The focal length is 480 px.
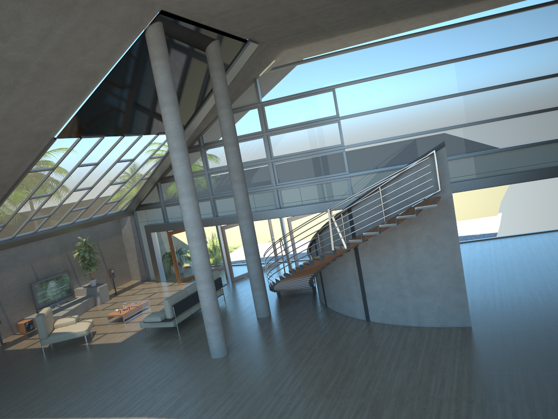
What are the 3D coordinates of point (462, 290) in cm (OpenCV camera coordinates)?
(356, 157, 936)

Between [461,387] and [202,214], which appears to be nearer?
[461,387]

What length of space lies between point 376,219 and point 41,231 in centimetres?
1064

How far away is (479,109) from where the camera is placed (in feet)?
45.5

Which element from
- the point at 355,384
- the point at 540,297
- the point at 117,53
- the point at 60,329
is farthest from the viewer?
the point at 60,329

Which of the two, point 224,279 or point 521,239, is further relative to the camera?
point 224,279

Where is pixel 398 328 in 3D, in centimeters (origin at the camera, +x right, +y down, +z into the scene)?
(247, 246, 1003)

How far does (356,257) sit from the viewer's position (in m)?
10.6

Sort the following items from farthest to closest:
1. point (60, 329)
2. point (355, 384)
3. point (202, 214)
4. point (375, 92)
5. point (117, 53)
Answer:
1. point (202, 214)
2. point (375, 92)
3. point (60, 329)
4. point (117, 53)
5. point (355, 384)

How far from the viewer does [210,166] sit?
16890mm

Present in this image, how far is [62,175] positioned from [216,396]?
294 inches

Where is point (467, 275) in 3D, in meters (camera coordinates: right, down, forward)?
(4.94, 1.73, 12.64)

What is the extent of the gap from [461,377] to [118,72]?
28.6 ft

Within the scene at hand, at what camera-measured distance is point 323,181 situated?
603 inches

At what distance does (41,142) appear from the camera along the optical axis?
35.1 feet

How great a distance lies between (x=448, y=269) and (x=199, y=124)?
9.64 metres

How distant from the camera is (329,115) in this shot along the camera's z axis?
15.0m

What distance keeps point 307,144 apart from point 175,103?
6.35 meters

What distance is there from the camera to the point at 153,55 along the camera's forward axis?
9555mm

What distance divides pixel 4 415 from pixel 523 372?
30.6 feet

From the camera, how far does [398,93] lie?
46.9 feet

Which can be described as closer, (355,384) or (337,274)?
(355,384)

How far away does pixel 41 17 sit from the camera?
758cm
